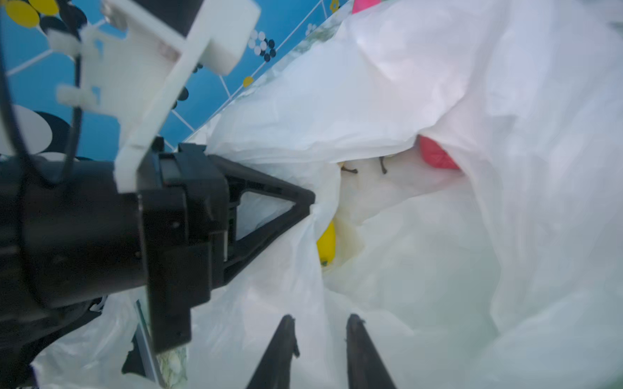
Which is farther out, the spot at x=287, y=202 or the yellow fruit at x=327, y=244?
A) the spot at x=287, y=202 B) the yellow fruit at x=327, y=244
B
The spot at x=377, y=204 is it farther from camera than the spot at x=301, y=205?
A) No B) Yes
B
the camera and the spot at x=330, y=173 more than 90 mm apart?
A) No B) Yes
B
